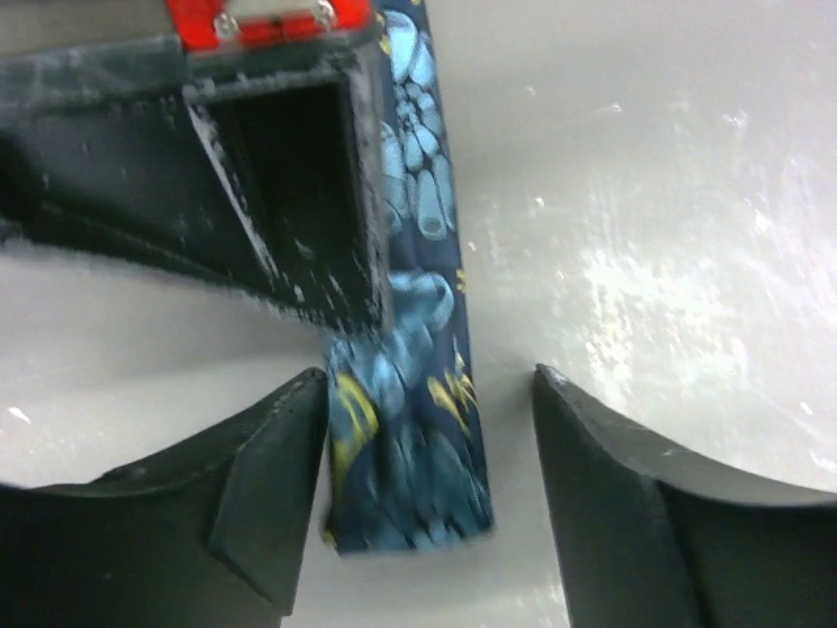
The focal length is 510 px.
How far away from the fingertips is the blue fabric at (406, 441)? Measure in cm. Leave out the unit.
2.8

